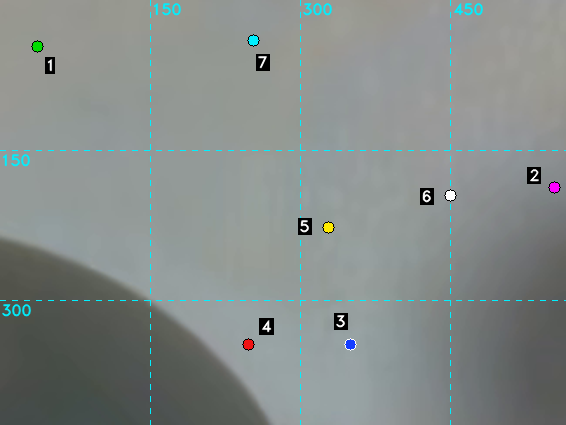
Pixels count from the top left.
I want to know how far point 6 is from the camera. 23.6 centimetres.
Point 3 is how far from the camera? 24.6 centimetres.
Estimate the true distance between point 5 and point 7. 4.5 centimetres.
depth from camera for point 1 23.7 centimetres.
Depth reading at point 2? 23.4 centimetres.
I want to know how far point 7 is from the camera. 23.2 centimetres.
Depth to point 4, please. 24.8 centimetres.
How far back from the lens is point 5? 24.0 centimetres.
